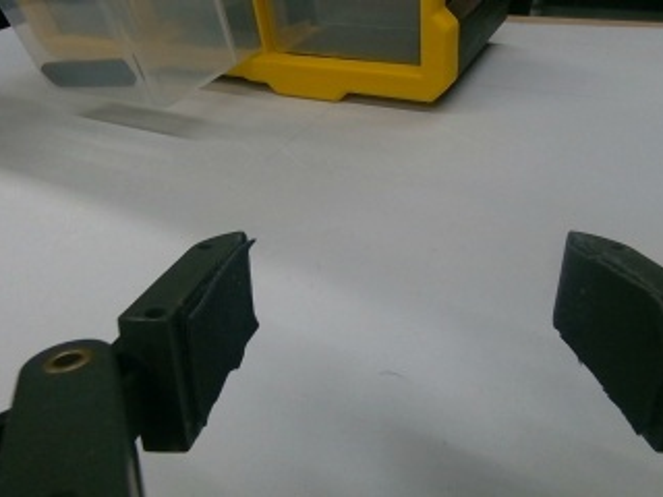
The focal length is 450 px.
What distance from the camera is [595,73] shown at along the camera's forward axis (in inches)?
11.36

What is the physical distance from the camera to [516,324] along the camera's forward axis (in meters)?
0.15

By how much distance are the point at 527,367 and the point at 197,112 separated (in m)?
0.27

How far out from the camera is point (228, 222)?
215 mm

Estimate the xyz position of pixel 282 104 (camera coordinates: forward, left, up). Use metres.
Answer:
(0.308, 0.032, 0.097)

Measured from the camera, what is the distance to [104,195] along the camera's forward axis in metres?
0.25

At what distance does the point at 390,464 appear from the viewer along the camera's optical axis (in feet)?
0.40

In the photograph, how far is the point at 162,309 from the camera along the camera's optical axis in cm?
7.0

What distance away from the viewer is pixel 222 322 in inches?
3.26

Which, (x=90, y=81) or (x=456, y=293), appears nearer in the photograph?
(x=456, y=293)

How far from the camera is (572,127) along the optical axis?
0.24 meters

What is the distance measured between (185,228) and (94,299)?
0.05 meters

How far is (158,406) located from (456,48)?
0.814 feet

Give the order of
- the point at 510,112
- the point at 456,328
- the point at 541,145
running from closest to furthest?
the point at 456,328, the point at 541,145, the point at 510,112

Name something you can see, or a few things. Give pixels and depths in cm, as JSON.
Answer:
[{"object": "drawer", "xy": [125, 40], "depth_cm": 24.5}]

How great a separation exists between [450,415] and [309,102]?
0.770 feet

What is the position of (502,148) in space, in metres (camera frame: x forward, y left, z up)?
(0.235, -0.092, 0.054)

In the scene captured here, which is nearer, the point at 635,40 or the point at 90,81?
the point at 90,81
